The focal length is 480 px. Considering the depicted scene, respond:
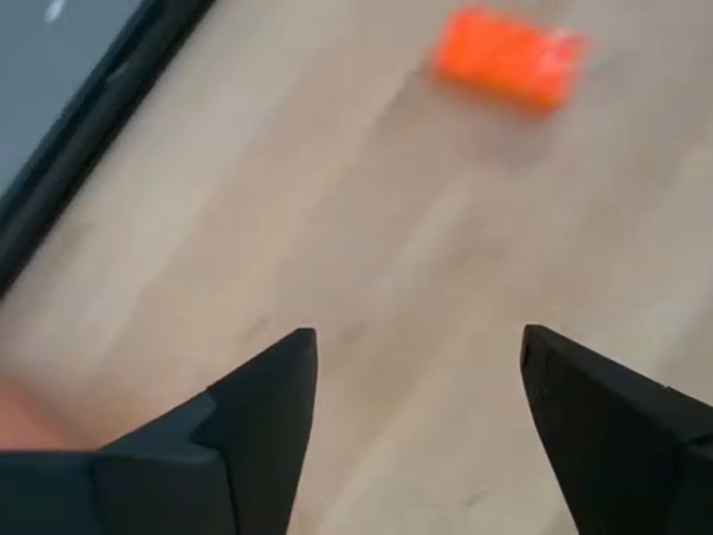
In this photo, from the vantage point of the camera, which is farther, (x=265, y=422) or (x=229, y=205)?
(x=229, y=205)

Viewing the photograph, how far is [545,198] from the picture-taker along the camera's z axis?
0.244m

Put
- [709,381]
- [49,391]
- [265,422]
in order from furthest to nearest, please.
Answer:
[49,391], [709,381], [265,422]

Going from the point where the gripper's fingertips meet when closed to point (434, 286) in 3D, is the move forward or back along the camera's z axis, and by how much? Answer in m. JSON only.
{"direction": "forward", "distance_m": 0.136}

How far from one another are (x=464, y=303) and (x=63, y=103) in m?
0.246

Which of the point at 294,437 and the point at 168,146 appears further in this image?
the point at 168,146

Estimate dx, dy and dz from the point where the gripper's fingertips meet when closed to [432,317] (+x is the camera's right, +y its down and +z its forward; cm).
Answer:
(2.5, 0.5, 13.5)

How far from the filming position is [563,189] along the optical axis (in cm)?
24.3

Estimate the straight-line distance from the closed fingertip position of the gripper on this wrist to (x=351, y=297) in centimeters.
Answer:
14.0

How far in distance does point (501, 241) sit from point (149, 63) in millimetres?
206

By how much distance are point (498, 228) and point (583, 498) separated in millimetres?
180

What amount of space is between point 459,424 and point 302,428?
164 millimetres

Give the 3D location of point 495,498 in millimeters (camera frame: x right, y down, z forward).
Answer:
(69, 115, 234)

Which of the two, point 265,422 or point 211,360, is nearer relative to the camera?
point 265,422

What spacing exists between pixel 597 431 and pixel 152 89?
0.896ft

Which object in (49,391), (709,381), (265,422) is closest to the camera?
(265,422)

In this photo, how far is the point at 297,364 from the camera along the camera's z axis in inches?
3.46

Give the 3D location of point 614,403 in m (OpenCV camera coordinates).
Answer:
(0.038, 0.020, 0.068)

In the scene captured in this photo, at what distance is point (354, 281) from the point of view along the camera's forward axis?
0.249 meters

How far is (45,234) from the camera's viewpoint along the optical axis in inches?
10.31

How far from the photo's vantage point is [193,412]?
69 millimetres

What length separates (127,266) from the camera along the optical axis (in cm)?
26.0

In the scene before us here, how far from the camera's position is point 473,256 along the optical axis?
0.244 metres

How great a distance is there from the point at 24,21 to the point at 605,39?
32.3 cm

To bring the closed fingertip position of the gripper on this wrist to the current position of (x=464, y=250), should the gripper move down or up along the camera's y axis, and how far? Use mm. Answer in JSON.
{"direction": "up", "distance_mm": 29}

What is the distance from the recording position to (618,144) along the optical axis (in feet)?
0.797

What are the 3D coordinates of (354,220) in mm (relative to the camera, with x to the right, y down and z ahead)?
(-1, -24, 251)
